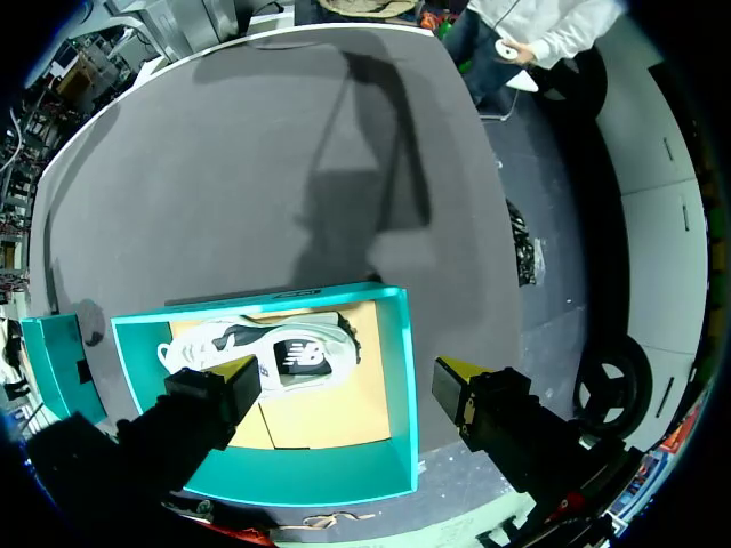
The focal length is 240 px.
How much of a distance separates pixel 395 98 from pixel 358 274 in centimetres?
34.0

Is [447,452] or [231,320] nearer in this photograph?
[231,320]

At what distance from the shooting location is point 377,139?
0.36 m

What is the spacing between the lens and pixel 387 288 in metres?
0.22

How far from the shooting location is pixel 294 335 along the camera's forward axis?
26.3cm

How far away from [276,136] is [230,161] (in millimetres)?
90

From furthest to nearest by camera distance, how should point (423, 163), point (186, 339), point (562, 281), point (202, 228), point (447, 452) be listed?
point (562, 281)
point (447, 452)
point (423, 163)
point (202, 228)
point (186, 339)

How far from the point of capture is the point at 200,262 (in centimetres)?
33.2

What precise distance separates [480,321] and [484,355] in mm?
70

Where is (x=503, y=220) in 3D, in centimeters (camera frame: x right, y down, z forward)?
(27.4, -9.9, 39.0)

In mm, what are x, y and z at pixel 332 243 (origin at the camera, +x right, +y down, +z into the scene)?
(-37, -44, 355)

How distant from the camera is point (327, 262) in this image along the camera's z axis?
355 mm

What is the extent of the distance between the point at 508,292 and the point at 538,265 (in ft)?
4.08

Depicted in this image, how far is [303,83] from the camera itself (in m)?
0.35

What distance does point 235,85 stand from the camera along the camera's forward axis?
1.091ft

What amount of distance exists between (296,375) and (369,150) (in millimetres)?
357

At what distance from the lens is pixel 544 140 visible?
4.250ft

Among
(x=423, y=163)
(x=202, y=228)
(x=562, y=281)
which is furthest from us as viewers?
(x=562, y=281)

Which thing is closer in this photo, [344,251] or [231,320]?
[231,320]

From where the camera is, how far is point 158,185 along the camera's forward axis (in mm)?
319

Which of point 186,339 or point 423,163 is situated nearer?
point 186,339

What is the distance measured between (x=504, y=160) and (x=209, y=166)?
1.60 meters

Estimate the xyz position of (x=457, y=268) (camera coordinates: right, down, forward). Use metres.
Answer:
(0.165, -0.007, 0.377)
